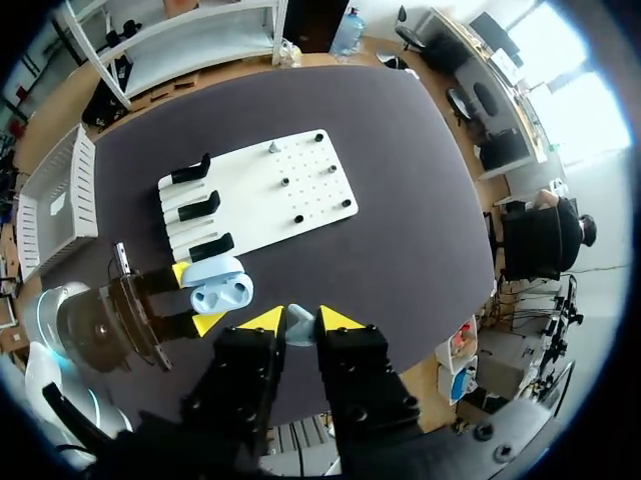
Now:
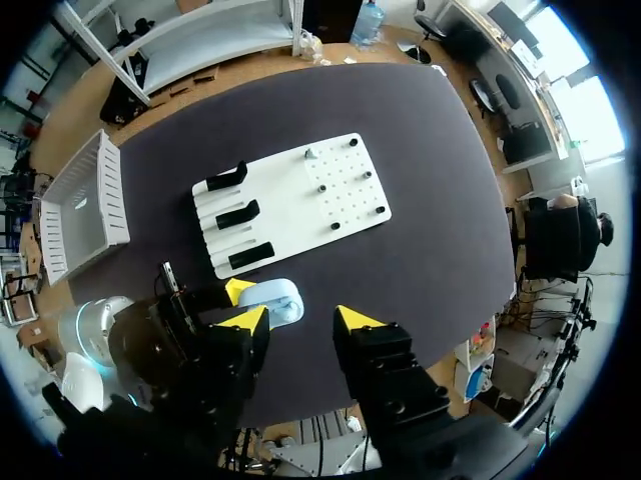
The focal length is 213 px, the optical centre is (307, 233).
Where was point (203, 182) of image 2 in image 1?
[169, 176]
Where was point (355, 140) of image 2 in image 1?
[320, 135]
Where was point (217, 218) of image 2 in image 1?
[179, 210]
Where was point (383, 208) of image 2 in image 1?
[349, 202]
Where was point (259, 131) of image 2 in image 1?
[227, 127]
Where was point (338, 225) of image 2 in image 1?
[301, 218]
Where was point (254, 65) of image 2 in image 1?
[234, 72]
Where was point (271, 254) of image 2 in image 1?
[231, 246]
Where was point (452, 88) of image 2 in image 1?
[425, 90]
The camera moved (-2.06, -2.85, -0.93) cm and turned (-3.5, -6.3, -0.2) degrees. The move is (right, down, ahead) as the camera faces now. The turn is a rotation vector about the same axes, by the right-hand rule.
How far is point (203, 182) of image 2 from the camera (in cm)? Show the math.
Match in image 1: (169, 176)
Lens distortion: too large to triangulate
Estimated depth ≈ 30.9 cm
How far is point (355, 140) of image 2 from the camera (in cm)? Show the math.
Match in image 1: (320, 135)
Lens distortion: too large to triangulate
Estimated depth ≈ 32.3 cm
